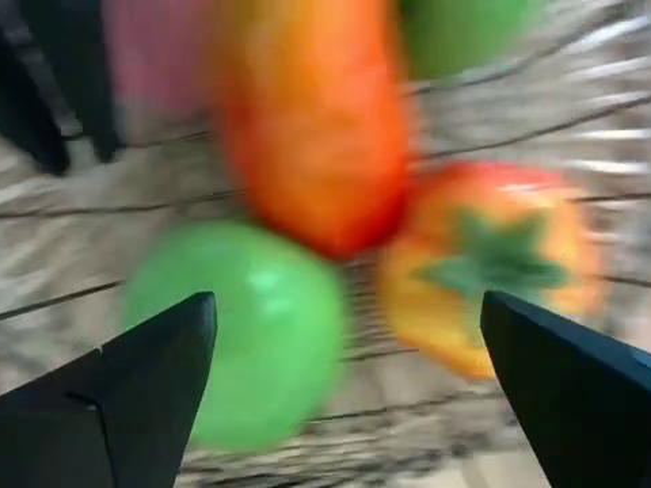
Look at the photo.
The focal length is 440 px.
**what's the gap in depth from the point at (x=293, y=160) to the point at (x=31, y=240)
Options: 3.9 centimetres | 6.3 centimetres**
6.3 centimetres

**How much greater is the camera distance to the point at (x=647, y=95) than to the point at (x=589, y=414)?
Options: 14.1 centimetres | 30.6 centimetres**
14.1 centimetres

**The point at (x=99, y=332) — depth?
Options: 12.8 centimetres | 20.6 centimetres**
20.6 centimetres

